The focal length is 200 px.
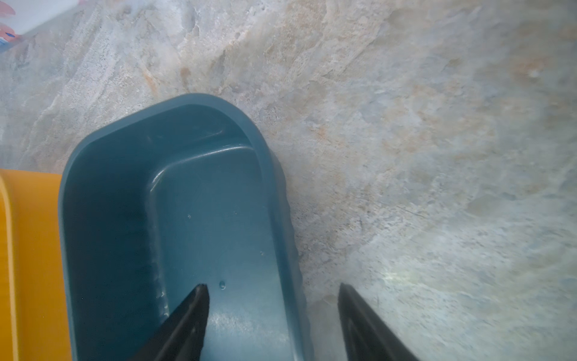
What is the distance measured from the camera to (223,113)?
0.393 feet

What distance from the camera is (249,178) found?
16.3cm

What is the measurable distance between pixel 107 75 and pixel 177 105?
0.567 ft

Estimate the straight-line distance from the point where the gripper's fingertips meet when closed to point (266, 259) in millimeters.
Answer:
67

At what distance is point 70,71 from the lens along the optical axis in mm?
245

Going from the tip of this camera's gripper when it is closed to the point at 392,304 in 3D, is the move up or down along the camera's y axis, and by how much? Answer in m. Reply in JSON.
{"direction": "down", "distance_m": 0.027}

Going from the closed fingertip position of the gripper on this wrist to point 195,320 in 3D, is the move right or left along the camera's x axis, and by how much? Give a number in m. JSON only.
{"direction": "left", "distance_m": 0.029}

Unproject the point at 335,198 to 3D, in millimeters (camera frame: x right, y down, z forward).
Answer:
(44, 12, 146)

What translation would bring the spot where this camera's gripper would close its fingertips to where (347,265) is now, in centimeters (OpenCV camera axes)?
(5.3, 0.6, 4.9)

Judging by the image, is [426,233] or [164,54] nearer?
[426,233]

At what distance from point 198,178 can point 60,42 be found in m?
0.264

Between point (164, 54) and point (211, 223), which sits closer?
point (211, 223)

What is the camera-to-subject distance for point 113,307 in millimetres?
160

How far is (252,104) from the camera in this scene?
0.546 ft

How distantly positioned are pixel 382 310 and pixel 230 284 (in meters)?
0.116

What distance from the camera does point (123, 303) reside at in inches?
6.51

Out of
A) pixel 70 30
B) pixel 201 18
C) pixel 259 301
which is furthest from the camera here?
pixel 70 30

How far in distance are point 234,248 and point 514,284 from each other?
179mm

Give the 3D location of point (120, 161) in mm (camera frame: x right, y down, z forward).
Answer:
(-126, -14, 165)

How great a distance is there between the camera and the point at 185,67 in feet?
0.619

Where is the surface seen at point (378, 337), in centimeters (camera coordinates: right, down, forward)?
(3.2, 4.5, 6.1)

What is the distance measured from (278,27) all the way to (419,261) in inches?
7.37

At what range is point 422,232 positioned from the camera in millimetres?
129

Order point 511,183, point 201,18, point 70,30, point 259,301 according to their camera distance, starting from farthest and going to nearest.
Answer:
point 70,30 → point 201,18 → point 259,301 → point 511,183

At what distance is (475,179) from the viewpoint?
4.73 inches

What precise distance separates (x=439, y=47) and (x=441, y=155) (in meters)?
0.063

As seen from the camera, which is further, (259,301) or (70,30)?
(70,30)
